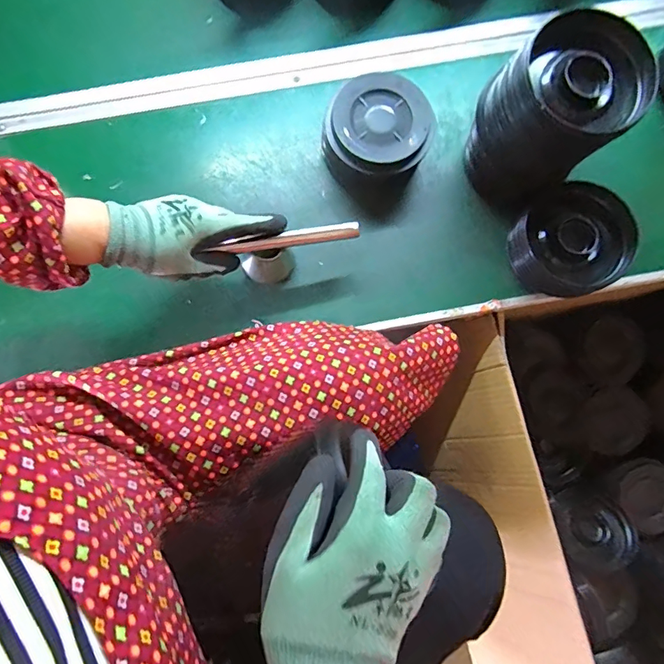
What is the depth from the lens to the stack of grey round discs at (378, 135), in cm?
51.9
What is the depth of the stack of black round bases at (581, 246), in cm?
50.5
